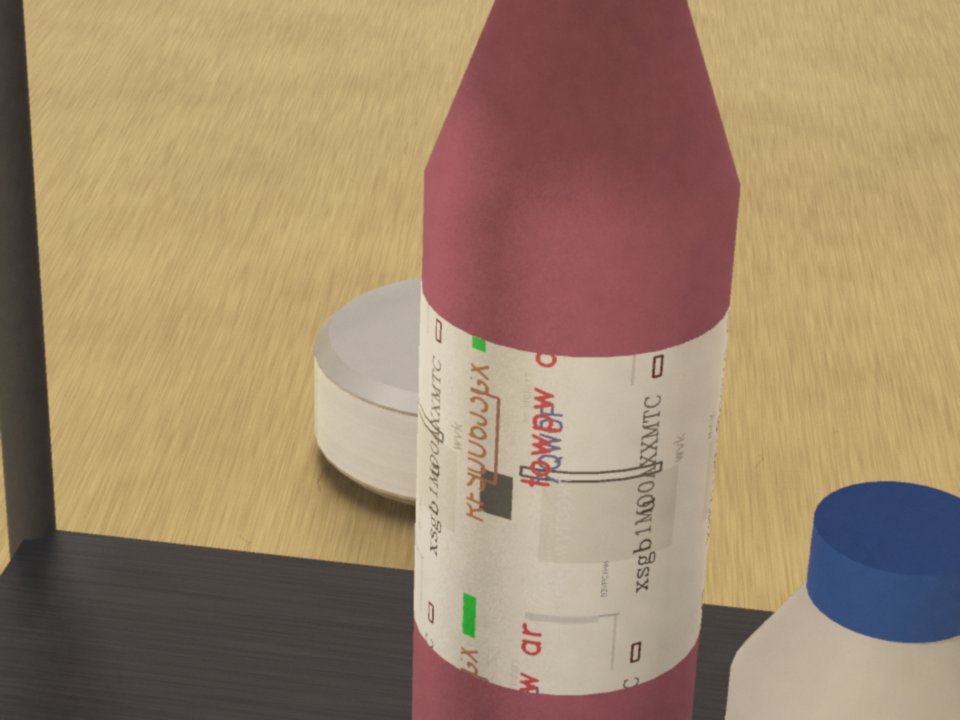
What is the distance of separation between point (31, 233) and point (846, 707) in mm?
247

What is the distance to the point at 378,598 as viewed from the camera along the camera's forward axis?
544mm

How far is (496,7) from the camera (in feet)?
1.334

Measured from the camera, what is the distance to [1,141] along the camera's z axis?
51.4 centimetres

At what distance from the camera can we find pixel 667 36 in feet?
1.309

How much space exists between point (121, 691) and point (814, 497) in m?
0.214

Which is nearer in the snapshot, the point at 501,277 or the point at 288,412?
the point at 501,277

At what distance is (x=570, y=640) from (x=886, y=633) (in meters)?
0.088

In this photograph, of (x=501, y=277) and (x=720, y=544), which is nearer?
(x=501, y=277)

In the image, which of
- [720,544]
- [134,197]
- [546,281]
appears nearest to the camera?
[546,281]

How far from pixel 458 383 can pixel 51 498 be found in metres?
0.176

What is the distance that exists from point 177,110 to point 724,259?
1.612ft

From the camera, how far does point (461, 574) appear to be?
440 millimetres

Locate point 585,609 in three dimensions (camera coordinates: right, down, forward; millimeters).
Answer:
(20, 48, 434)

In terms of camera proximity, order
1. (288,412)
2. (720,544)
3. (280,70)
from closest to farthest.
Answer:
(720,544) → (288,412) → (280,70)

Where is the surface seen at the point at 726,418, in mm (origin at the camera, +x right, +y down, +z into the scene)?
(73, 17, 665)

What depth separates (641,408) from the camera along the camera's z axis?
41.7 cm

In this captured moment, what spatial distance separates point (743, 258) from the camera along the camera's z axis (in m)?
0.768

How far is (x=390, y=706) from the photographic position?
50.5cm

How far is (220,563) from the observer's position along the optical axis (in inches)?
21.88

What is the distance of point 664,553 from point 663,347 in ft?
0.151

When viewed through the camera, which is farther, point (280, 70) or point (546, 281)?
point (280, 70)

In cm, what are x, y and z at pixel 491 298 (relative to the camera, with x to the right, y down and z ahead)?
(0.2, -1.1, 40.9)
